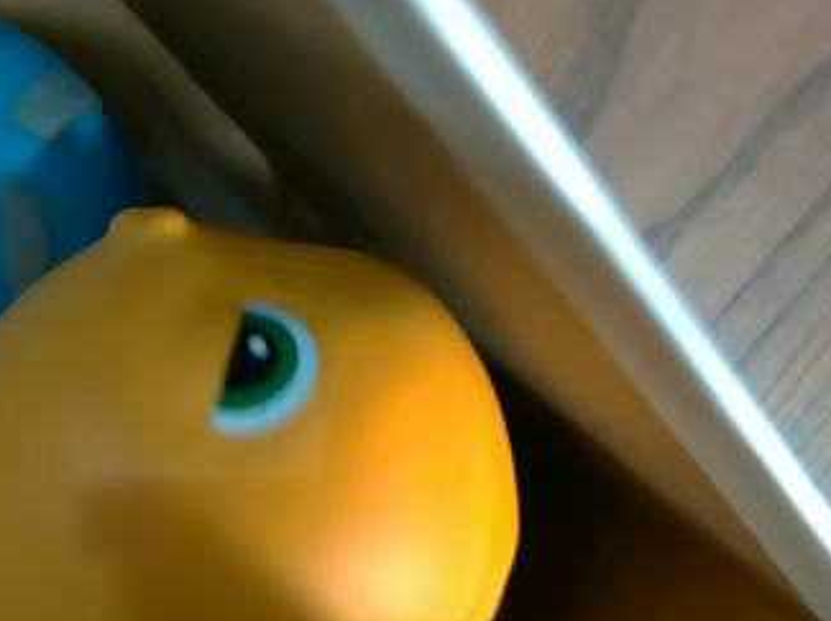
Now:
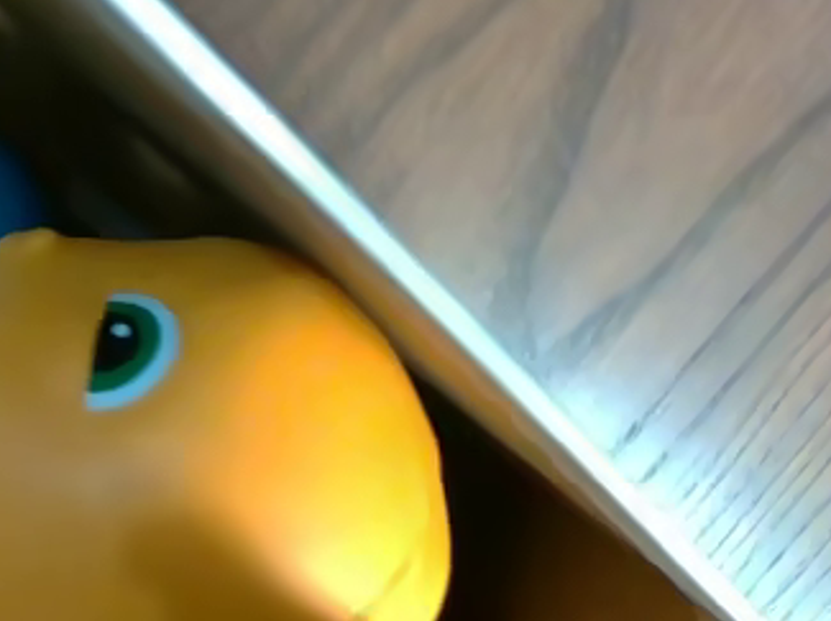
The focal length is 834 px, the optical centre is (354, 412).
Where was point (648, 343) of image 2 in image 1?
[687, 280]
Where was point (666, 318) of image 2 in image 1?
[707, 252]
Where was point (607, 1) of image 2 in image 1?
out of view
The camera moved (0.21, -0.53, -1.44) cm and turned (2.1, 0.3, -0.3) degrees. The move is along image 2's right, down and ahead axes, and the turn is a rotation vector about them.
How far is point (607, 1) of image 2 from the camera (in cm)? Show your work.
In image 1: out of view, so can't triangulate
Depth ~ 16.4 cm
